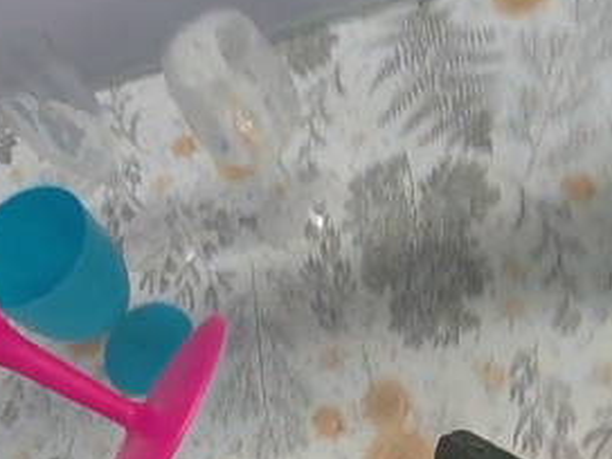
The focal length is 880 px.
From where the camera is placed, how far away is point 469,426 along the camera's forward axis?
54.1cm

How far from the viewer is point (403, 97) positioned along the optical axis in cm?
68.5

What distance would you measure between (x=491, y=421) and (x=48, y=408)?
324 mm

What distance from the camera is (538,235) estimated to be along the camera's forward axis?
594mm

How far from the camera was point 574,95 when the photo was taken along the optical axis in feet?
2.099

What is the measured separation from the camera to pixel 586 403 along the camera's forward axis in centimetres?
52.8

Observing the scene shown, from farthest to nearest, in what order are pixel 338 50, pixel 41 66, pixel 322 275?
pixel 338 50
pixel 322 275
pixel 41 66

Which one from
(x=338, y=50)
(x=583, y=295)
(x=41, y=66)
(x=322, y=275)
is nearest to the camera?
(x=41, y=66)

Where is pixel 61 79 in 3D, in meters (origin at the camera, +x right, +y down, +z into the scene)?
(-0.148, -0.090, 0.529)

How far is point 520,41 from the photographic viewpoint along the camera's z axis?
0.678 metres

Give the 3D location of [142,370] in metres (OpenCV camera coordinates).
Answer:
(-0.119, 0.103, 0.629)

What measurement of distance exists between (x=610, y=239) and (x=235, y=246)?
0.843 ft

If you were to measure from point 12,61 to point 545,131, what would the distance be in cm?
35.6

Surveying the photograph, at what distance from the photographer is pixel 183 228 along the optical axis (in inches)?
27.01

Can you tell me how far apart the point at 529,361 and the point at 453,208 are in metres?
0.124

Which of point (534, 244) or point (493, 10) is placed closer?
point (534, 244)

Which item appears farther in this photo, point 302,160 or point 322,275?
point 302,160

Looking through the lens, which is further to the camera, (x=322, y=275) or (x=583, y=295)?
(x=322, y=275)

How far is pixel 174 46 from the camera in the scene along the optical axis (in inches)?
20.60

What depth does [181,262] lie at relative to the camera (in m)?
0.670

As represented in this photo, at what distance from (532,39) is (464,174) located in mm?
117

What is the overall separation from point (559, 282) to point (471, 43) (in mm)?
210

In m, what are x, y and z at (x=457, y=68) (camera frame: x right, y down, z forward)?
(0.109, -0.116, 0.682)
